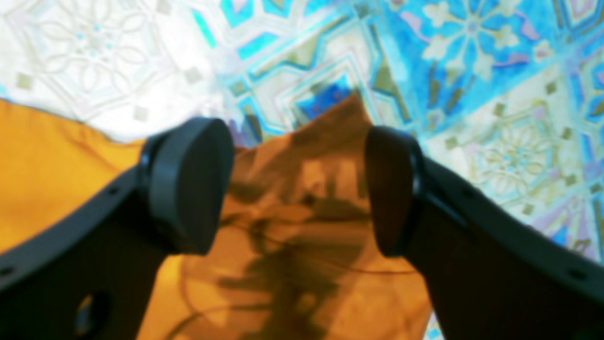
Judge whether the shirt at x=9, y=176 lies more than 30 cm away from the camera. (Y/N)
N.

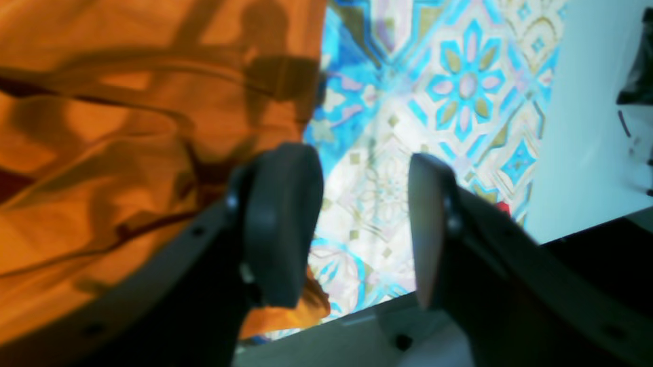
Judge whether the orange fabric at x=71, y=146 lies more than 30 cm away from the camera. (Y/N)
N.

